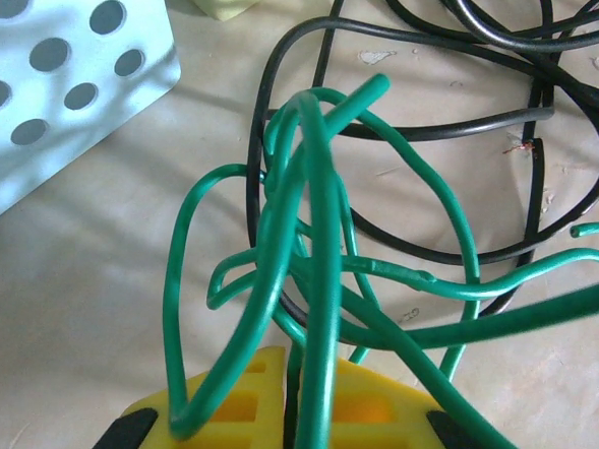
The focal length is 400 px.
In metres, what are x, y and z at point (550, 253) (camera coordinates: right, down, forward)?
(0.073, 0.008, 0.118)

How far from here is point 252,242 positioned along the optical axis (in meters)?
0.109

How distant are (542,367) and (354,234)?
2.43 inches

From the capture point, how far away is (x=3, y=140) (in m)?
0.088

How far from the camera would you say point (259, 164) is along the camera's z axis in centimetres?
10.8

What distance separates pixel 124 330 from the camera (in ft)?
0.339

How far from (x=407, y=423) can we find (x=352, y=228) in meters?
0.058

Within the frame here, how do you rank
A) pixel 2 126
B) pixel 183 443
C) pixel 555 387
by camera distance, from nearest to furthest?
pixel 183 443
pixel 2 126
pixel 555 387

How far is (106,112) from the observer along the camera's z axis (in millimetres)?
107

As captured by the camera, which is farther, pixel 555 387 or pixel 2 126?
pixel 555 387

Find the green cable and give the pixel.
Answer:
(320, 230)

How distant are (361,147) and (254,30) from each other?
55 mm

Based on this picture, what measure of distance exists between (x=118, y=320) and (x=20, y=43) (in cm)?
6.7

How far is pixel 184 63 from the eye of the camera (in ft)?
0.421

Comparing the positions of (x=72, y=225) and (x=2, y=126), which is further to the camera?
(x=72, y=225)

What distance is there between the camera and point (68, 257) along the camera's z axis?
108 millimetres

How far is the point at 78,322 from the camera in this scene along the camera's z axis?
0.103 m

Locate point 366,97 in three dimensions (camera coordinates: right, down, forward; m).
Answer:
(0.012, -0.022, 0.069)
